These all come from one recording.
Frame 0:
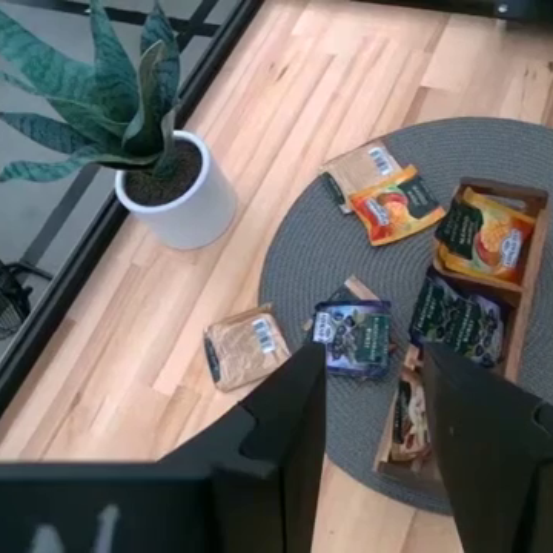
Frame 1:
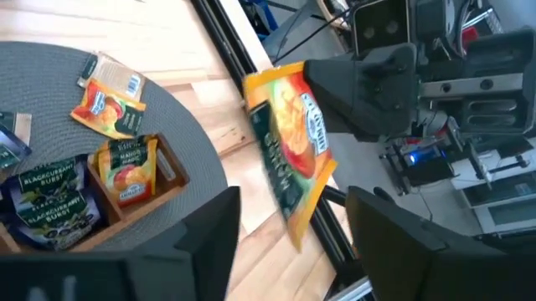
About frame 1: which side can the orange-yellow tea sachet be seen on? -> left
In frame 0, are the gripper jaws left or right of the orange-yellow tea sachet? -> left
